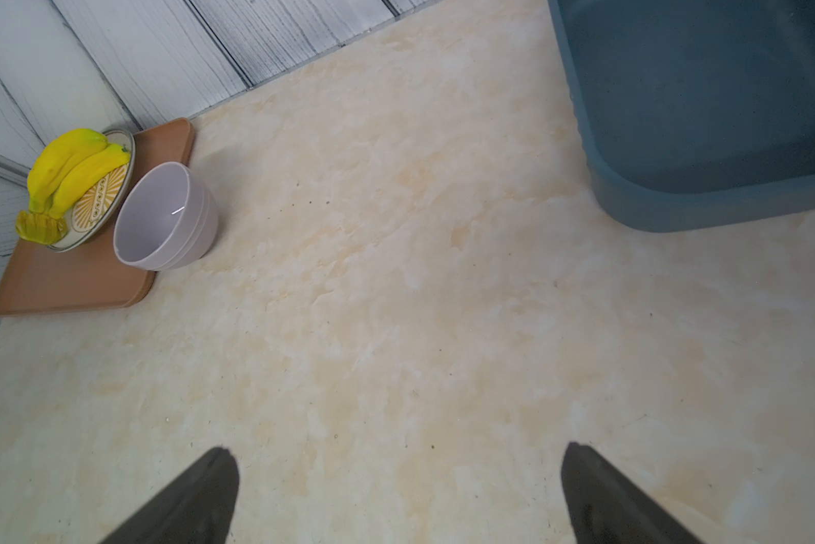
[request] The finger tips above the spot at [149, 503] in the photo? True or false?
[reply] true
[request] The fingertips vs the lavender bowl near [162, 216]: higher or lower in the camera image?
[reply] lower
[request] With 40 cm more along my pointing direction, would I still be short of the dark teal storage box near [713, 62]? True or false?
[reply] false
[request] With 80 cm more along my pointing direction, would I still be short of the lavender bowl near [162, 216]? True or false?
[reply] false
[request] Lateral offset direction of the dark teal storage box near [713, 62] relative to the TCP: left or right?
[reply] right
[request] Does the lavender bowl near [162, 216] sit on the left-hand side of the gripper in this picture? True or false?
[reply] true
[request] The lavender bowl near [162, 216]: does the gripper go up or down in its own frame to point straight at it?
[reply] down
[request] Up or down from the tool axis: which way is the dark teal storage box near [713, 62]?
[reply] up
